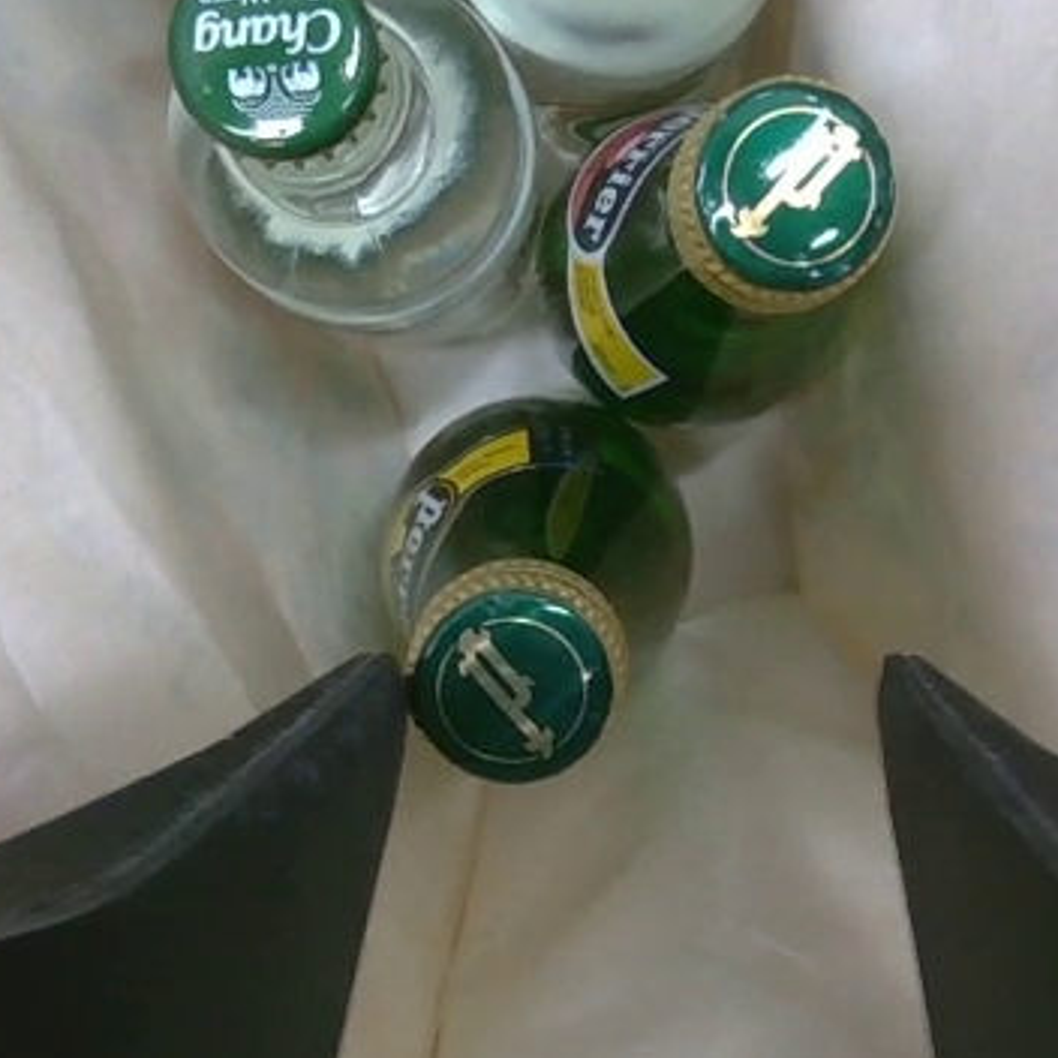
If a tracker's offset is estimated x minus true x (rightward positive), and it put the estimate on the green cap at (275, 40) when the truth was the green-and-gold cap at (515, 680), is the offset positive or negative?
negative

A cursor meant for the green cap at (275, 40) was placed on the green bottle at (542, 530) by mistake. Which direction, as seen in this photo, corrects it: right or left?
left

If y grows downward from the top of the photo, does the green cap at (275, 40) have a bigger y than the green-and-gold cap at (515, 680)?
no

